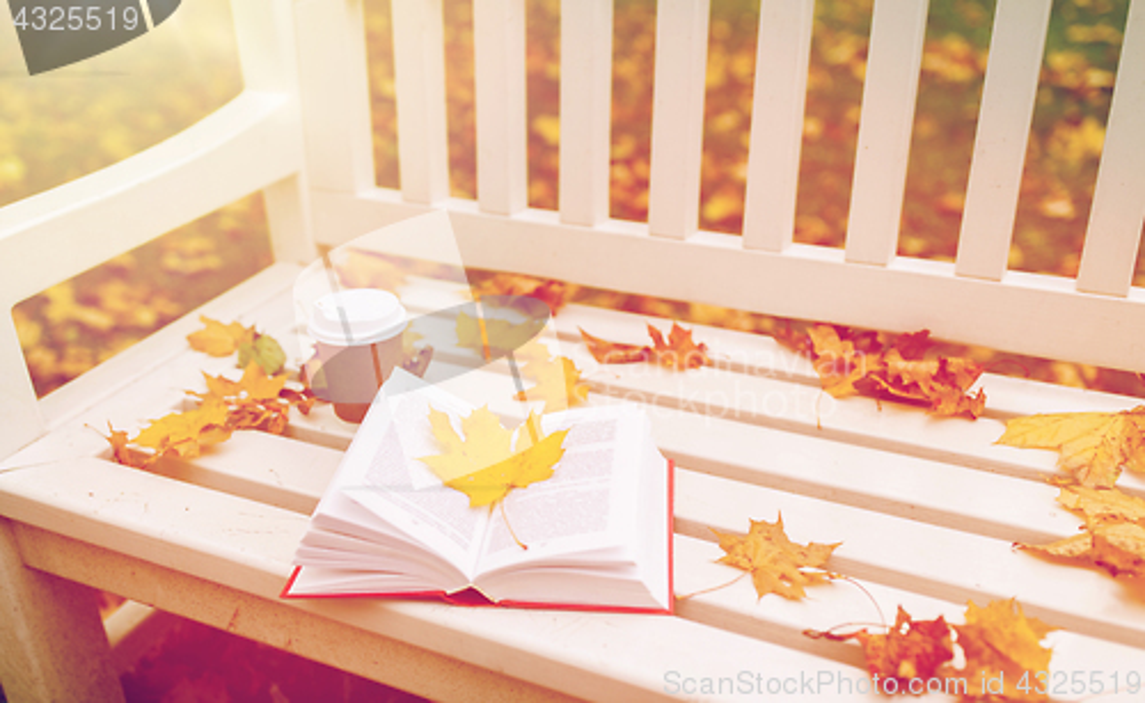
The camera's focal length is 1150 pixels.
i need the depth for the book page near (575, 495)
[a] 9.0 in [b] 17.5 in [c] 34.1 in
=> [c]
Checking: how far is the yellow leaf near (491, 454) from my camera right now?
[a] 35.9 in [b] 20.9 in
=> [a]
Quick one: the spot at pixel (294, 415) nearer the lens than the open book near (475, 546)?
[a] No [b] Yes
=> [a]
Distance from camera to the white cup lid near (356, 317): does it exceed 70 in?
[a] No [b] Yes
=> [a]
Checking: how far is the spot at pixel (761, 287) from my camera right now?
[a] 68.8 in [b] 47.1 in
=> [b]
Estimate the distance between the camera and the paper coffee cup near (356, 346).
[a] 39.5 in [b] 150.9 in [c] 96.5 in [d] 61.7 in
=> [a]
